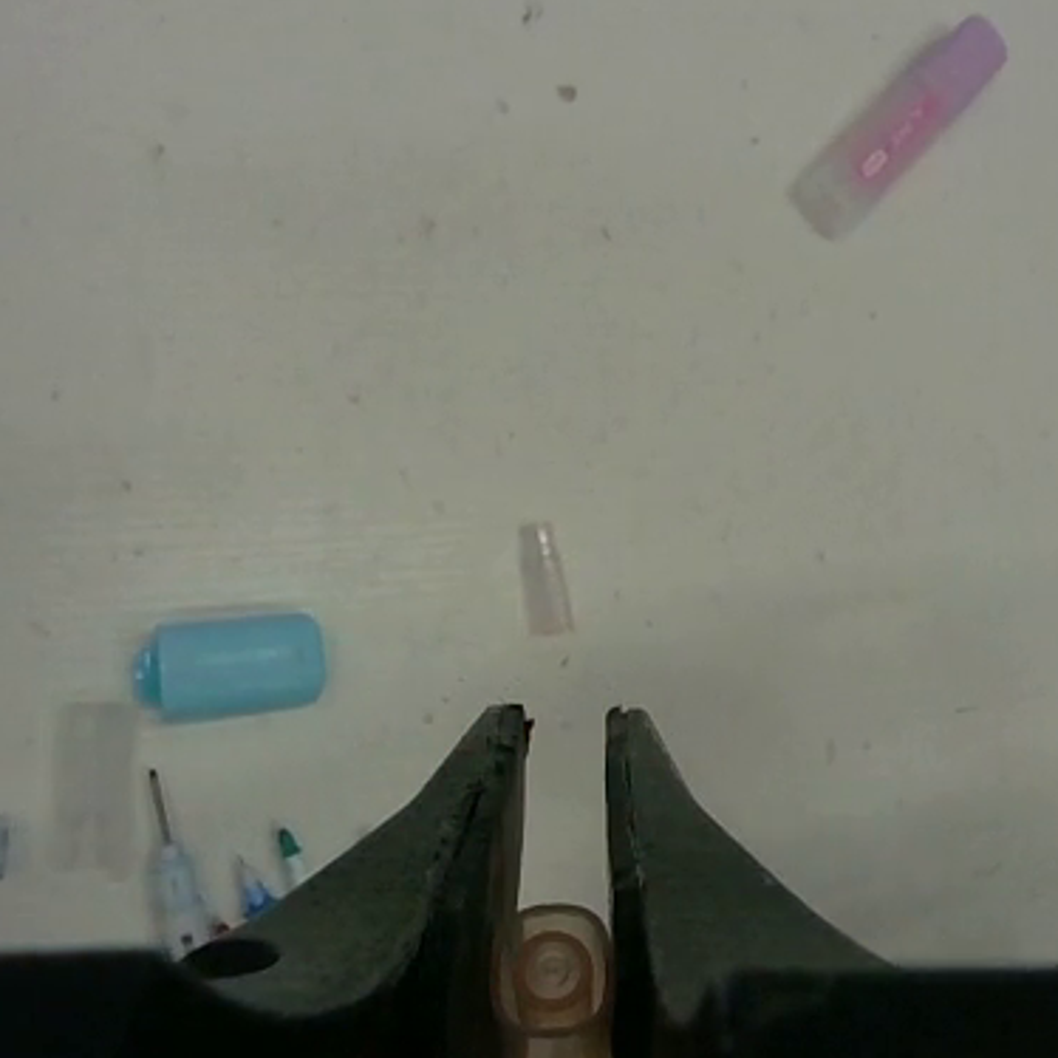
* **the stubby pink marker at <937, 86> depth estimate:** 41.0 centimeters
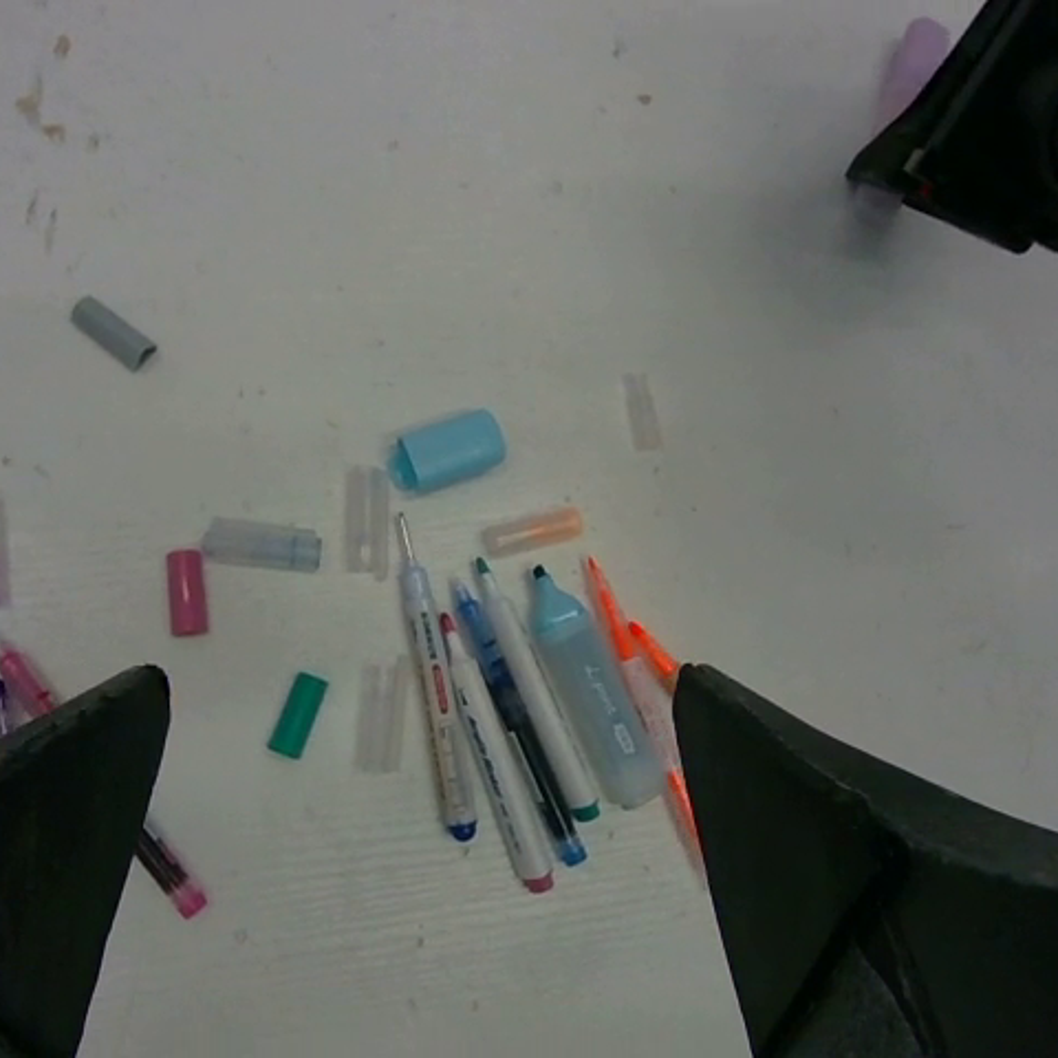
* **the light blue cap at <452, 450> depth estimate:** 33.7 centimeters
